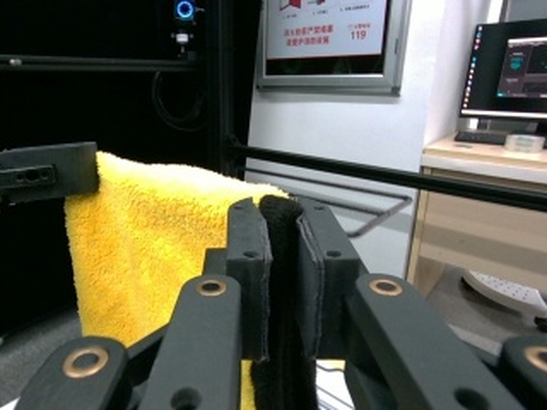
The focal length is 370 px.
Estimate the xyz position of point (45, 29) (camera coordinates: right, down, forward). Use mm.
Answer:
(-655, -504, 1008)

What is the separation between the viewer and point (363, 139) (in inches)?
56.63

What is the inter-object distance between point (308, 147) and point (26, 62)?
1045 millimetres

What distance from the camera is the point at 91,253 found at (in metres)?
0.176

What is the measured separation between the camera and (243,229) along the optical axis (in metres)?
0.091

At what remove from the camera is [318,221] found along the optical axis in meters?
0.099

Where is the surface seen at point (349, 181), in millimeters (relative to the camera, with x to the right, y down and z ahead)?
(304, -93, 1530)

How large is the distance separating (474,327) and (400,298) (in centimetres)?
176.6

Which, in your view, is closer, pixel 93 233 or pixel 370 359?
pixel 370 359

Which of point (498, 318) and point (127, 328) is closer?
point (127, 328)

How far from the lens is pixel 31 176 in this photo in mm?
160

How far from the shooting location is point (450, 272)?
198.3cm

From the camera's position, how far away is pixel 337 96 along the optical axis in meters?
1.459

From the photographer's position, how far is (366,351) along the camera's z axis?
0.236 ft

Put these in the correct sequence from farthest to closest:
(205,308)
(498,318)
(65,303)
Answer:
1. (498,318)
2. (65,303)
3. (205,308)

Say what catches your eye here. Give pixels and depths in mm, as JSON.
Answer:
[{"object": "towel", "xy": [146, 248], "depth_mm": 160}]

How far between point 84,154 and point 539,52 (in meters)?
1.706

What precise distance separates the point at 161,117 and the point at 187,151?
0.223 m
